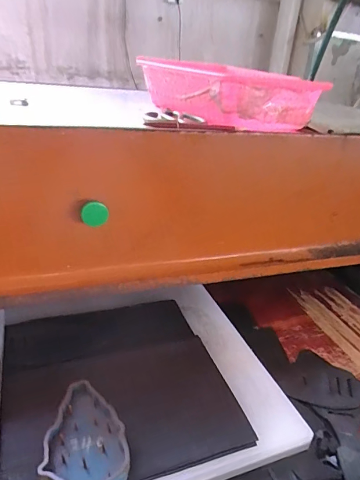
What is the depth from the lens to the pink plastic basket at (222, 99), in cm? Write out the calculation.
Edge pixels: (135, 59), (330, 88)
Physical size across the view ≈ 36.6 cm
Size in pixels = √((330 − 135)² + (88 − 59)²) = 197 px
Focal length ≈ 380 px
Depth = focal length × physical size / size in pixels = 380 × 36.6 / 197 = 70.6 cm
